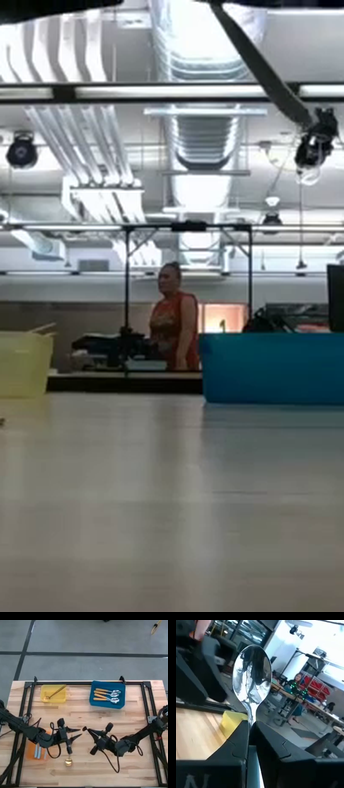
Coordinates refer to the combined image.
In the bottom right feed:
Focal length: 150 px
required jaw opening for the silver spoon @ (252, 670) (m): 0.03
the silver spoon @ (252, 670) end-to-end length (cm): 6
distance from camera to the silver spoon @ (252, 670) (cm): 11
